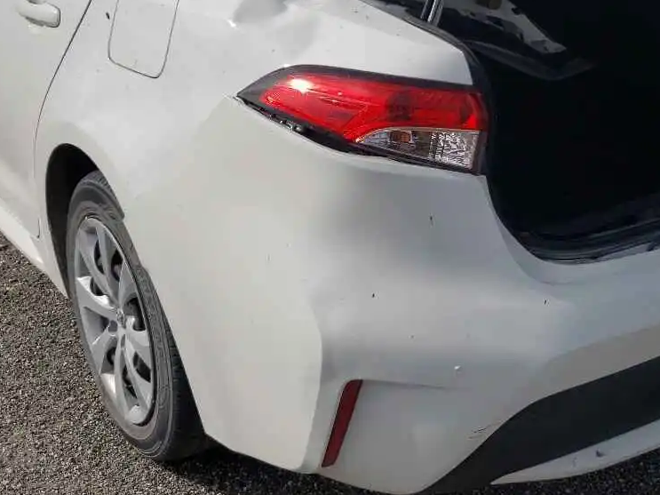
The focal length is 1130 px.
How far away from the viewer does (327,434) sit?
2.06m

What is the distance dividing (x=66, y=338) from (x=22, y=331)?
0.47 feet

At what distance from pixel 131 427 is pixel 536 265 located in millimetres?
1154

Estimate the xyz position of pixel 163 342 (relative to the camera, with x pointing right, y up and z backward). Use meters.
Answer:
(-0.35, -0.20, -2.42)

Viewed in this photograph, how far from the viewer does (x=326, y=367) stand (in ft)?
6.50

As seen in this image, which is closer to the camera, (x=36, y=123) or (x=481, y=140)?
(x=481, y=140)

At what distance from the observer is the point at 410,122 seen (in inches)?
75.3

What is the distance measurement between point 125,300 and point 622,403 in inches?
45.4

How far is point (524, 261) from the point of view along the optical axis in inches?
78.7

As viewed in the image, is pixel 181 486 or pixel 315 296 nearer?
pixel 315 296

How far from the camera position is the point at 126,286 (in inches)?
102

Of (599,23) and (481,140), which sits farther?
(599,23)

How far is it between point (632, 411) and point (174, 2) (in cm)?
120

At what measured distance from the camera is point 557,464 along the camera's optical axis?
2090 millimetres

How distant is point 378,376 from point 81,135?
0.96m

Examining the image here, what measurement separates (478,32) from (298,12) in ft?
1.87

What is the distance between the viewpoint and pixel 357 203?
192 cm

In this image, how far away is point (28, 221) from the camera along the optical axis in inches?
122

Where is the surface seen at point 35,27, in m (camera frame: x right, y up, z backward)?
(-0.72, 0.54, -2.80)

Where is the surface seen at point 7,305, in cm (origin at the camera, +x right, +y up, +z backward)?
(-98, -17, -357)

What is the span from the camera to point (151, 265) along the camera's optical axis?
2.34 meters
